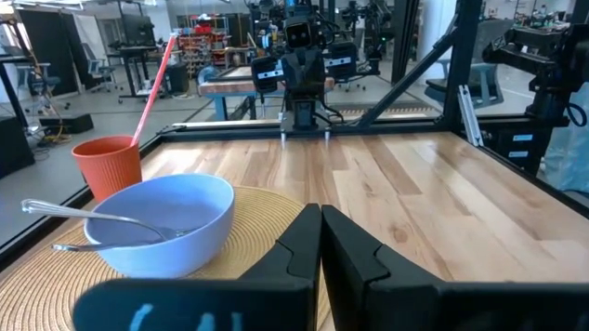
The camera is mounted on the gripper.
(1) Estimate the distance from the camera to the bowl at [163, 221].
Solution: 0.38 m
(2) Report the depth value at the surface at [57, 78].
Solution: 4.38 m
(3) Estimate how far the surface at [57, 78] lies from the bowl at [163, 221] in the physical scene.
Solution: 5.36 m
